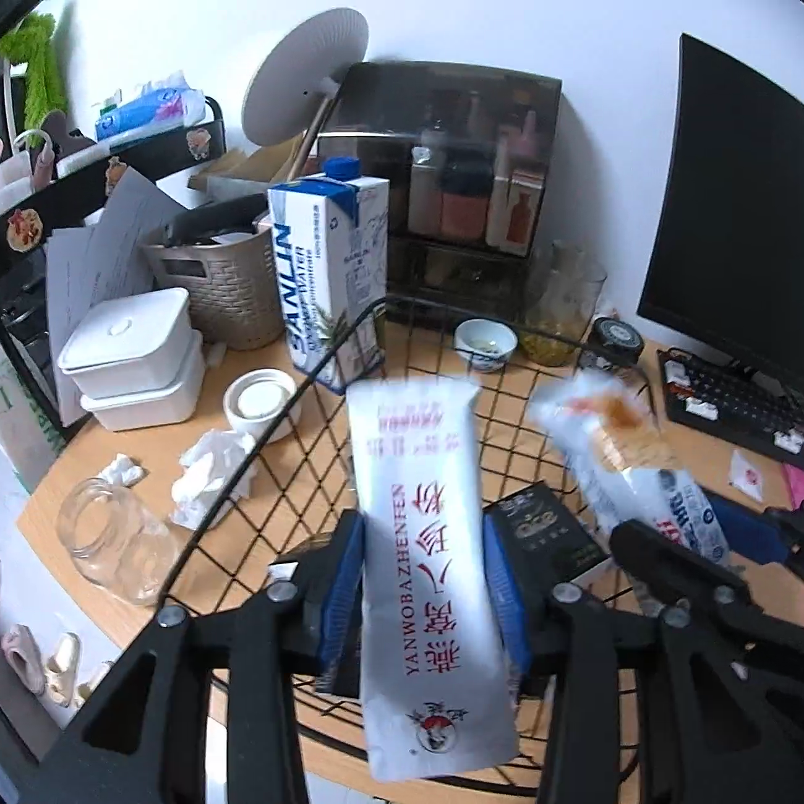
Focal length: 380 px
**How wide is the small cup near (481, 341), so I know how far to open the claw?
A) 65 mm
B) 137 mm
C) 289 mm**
A

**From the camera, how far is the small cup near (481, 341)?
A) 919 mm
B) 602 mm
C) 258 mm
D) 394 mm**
D

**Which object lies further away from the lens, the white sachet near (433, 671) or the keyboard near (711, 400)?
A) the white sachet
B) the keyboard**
B

